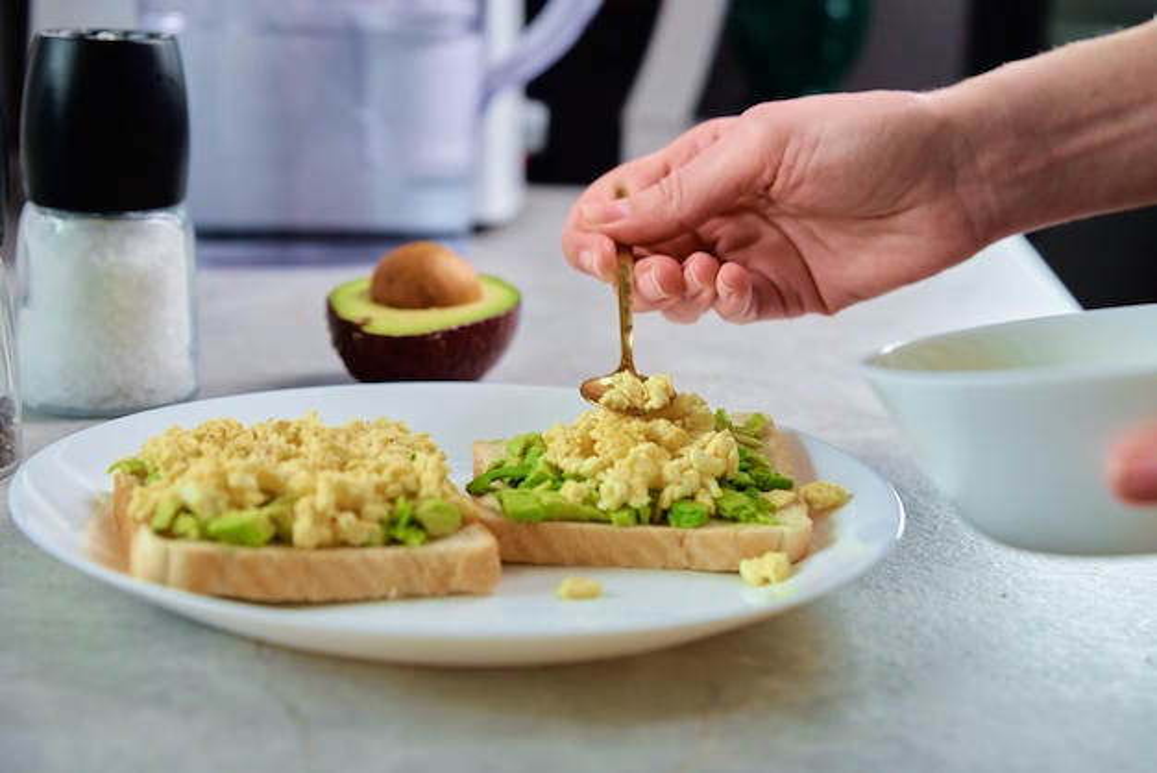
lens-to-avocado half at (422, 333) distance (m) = 0.916
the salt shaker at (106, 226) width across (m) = 0.060
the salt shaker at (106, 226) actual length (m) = 0.133
